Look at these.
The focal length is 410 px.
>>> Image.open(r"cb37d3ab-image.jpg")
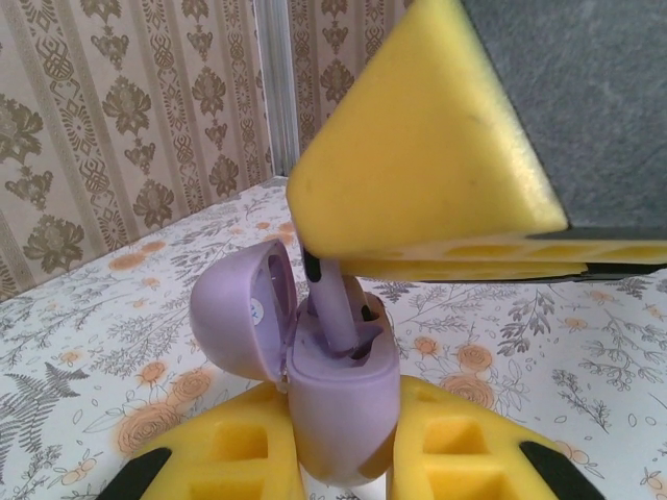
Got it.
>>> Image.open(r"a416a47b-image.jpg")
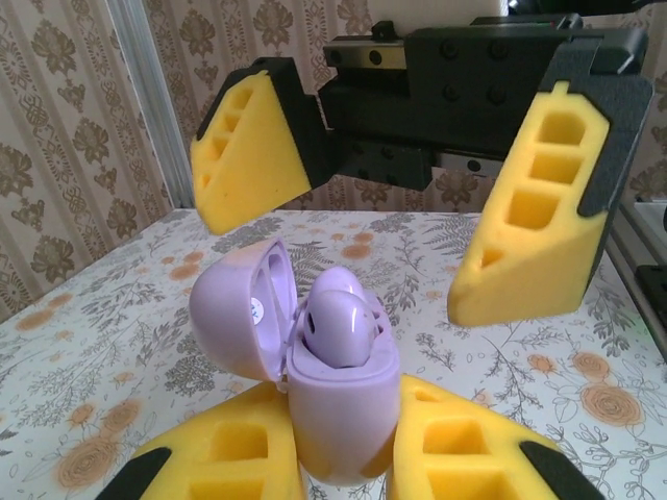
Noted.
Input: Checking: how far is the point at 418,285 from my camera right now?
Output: approximately 18.5 in
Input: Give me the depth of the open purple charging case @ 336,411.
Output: approximately 2.5 in
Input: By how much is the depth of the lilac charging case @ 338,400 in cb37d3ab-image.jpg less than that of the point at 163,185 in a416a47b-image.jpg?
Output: 29.2 in
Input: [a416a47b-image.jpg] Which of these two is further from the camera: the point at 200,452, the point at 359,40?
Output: the point at 359,40
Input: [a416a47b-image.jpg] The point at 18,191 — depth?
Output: approximately 21.5 in
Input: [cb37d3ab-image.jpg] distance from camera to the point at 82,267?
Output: approximately 18.9 in
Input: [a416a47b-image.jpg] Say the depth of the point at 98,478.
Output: approximately 11.7 in
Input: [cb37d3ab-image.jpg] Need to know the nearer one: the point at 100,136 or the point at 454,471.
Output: the point at 454,471
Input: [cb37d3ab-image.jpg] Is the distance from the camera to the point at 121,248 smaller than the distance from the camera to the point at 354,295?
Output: nope
